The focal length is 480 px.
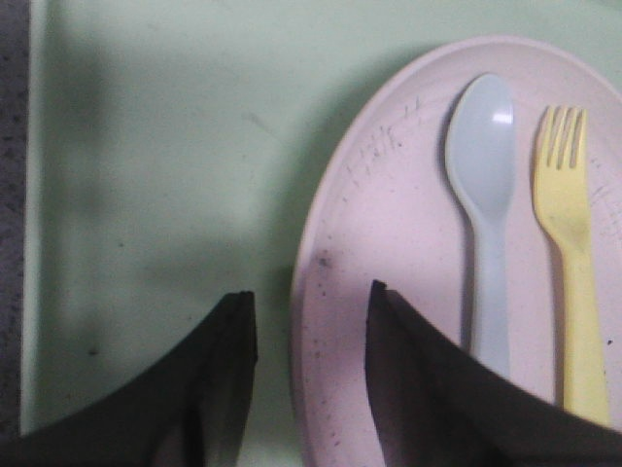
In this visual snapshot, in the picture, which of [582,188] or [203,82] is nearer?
[203,82]

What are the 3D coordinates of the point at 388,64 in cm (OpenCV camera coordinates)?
(2.8, -5.4, 17.5)

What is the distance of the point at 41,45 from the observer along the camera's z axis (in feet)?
0.395

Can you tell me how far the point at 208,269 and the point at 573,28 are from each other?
21.4cm

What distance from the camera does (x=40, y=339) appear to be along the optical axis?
114 mm

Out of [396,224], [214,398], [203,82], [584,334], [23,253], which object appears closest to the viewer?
[214,398]

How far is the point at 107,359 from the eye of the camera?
12.2 cm

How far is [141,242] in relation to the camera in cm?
12.9

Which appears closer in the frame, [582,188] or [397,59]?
[397,59]

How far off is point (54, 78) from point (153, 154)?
3.0 cm

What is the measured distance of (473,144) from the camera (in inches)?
6.88

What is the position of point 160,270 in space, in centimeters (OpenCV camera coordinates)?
(-4.1, 1.6, 13.0)

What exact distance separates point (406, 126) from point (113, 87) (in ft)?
0.309

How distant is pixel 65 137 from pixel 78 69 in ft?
0.062

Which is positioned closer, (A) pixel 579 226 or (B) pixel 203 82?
(B) pixel 203 82

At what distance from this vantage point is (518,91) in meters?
0.189

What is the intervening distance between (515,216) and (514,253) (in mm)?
15

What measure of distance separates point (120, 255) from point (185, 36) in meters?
0.066

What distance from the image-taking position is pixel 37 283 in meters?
0.115

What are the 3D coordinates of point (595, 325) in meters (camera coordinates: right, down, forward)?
(0.113, 0.045, 0.191)

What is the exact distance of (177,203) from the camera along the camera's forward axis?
13.5cm

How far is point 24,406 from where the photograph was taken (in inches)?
4.43

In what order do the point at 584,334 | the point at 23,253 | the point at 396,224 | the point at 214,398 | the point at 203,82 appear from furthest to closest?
the point at 584,334 > the point at 396,224 > the point at 203,82 > the point at 23,253 > the point at 214,398
